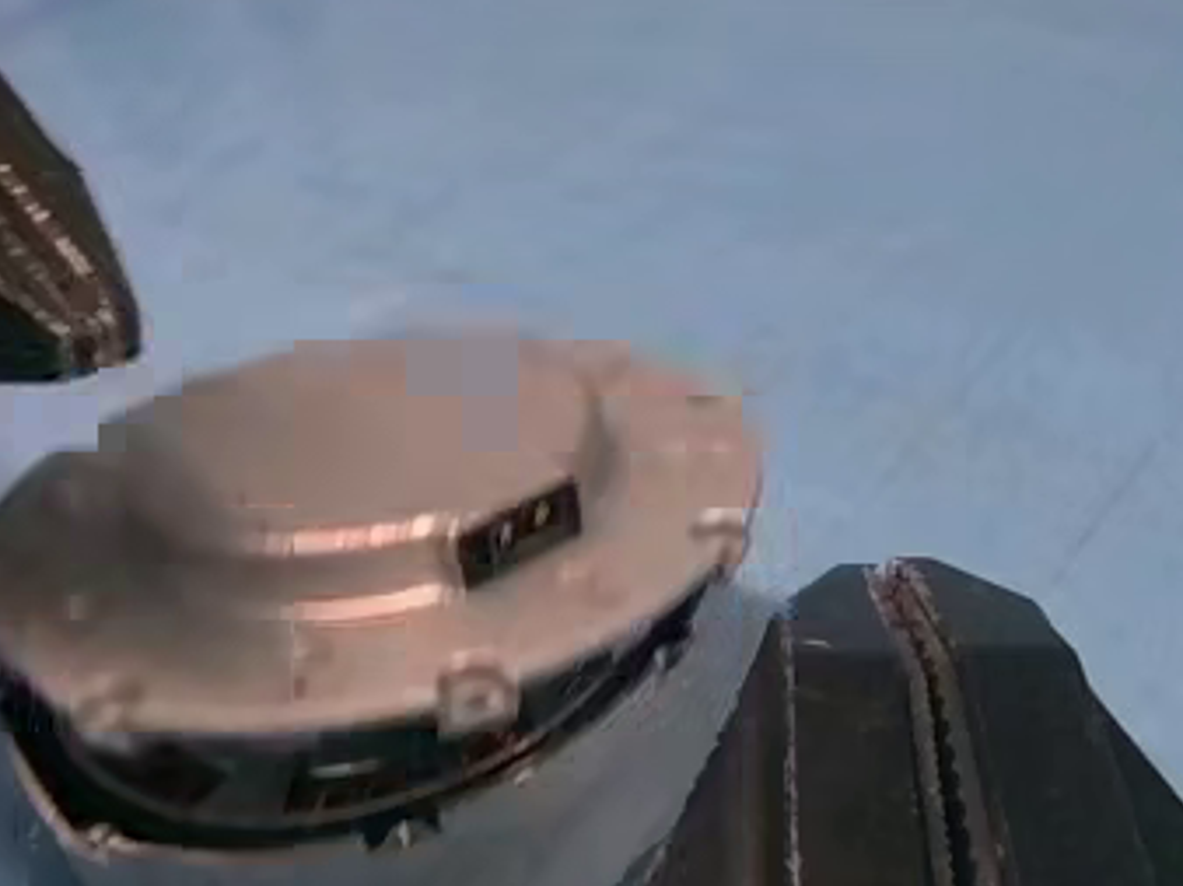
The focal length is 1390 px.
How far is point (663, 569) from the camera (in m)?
0.154
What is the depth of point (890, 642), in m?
0.081
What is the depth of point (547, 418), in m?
0.167
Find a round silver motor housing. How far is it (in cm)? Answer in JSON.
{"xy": [372, 635], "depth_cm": 14.9}
